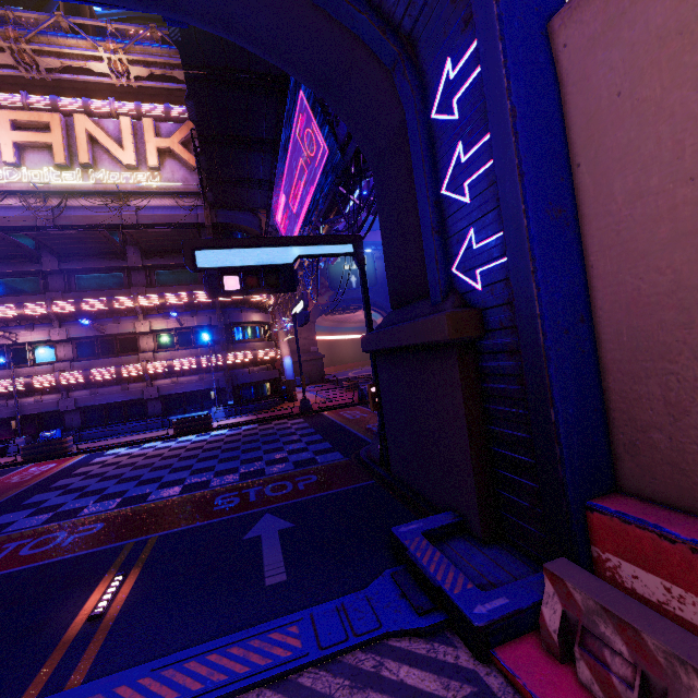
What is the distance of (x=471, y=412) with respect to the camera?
590 centimetres

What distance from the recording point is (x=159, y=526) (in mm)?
8773

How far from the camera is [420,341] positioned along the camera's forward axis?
21.3 ft

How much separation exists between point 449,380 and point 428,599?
3296 millimetres

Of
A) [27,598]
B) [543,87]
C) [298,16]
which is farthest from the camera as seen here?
[298,16]

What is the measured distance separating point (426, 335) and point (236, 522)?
6.41 metres

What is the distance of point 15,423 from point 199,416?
36.5 feet

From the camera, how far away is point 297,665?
13.6ft

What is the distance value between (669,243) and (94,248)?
2852 cm

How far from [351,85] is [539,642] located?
10.6 metres

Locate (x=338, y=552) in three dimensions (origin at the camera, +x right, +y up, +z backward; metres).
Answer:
(-0.19, -3.82, -6.55)

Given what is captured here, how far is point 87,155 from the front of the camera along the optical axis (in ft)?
74.9

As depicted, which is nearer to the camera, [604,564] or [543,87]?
[604,564]

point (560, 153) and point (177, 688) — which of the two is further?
point (560, 153)

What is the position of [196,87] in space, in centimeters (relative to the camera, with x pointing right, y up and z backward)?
(-653, 1120, -1497)

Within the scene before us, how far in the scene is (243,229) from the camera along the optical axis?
28328 millimetres

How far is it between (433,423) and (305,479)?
18.1 feet

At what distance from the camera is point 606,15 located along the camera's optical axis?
13.3 feet

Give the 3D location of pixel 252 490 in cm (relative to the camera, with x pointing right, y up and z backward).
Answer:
(-290, -424, -1047)

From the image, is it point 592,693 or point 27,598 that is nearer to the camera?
point 592,693

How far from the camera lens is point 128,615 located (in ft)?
18.2

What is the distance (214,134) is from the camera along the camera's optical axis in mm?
18109

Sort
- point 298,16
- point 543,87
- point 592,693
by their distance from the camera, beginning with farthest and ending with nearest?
point 298,16 → point 543,87 → point 592,693
